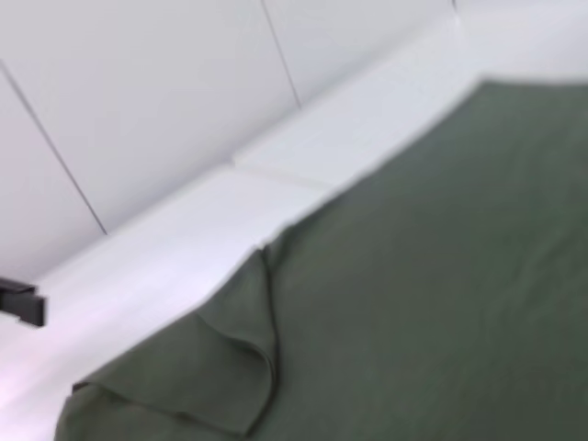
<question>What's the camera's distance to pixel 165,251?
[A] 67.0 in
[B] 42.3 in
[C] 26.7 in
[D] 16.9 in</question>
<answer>[C]</answer>
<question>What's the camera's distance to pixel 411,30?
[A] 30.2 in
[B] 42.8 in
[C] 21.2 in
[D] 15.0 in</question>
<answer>[B]</answer>
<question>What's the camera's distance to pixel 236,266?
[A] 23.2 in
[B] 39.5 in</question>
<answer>[A]</answer>
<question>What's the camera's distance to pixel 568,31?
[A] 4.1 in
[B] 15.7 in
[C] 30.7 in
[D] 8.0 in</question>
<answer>[C]</answer>
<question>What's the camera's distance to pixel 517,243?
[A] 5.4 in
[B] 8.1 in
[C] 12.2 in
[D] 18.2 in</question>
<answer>[D]</answer>
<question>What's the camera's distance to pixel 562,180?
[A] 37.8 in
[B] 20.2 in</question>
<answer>[B]</answer>
